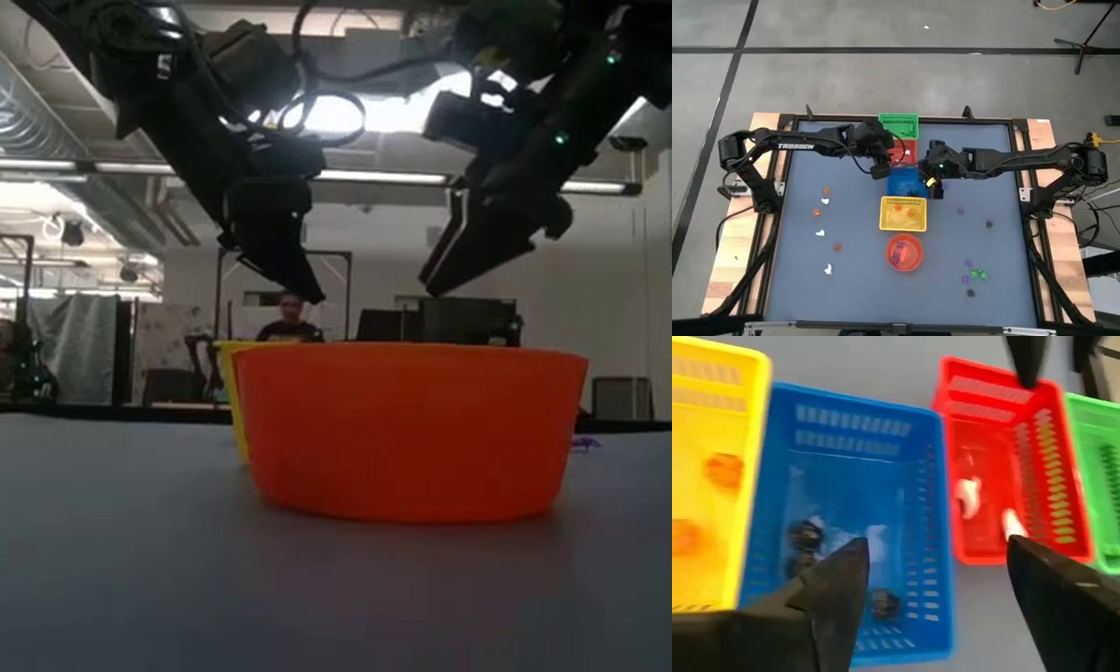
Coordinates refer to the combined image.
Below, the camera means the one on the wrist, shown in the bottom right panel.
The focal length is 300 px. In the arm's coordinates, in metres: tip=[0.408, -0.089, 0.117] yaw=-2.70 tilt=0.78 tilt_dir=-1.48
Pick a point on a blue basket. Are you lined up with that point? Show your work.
Blue basket: at (856, 523)
Going straight down, the gripper lands at: (869, 586)
Error right in the picture ~ -0.012 m
Error up in the picture ~ 0.044 m
Picture right, in the arm's axes = (cos(yaw), sin(yaw)) = (cos(-2.70), sin(-2.70)) = (-0.904, -0.427)
Picture up, in the arm's axes = (-sin(yaw), cos(yaw)) = (0.427, -0.904)
Move = error right * picture right + error up * picture up = -0.012 * (-0.904, -0.427) + 0.044 * (0.427, -0.904) = (0.030, -0.035) m
New position = tip + move = (0.408, -0.089) + (0.030, -0.035) = (0.438, -0.124) m
Distance to move = sqrt(0.030**2 + (-0.035)**2) = 0.046 m
Lined up (within 0.02 m)? 0.046 >= 0.02, so no
